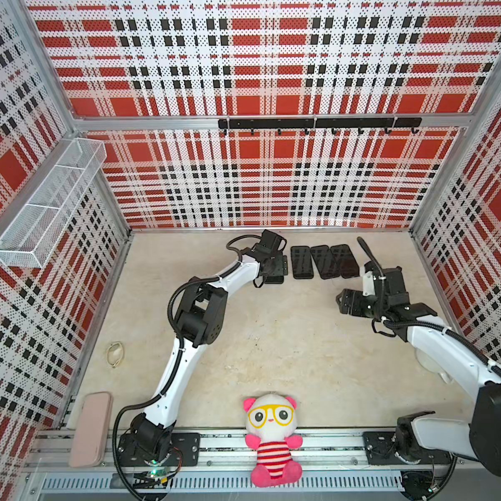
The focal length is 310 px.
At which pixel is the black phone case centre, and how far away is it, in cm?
(301, 255), 113.1 cm
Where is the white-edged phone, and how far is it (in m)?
(345, 259), 1.157 m
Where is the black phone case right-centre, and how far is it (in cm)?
(324, 258), 112.1 cm
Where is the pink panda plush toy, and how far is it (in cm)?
(272, 417), 72.2 cm
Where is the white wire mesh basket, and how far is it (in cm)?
(29, 241), 69.3 cm
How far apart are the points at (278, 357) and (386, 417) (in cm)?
32.1
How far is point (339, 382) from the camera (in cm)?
85.9
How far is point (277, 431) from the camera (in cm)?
71.8
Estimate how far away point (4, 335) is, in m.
0.682
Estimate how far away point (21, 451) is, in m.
0.724
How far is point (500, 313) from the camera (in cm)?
84.4
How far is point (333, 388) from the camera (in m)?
0.847
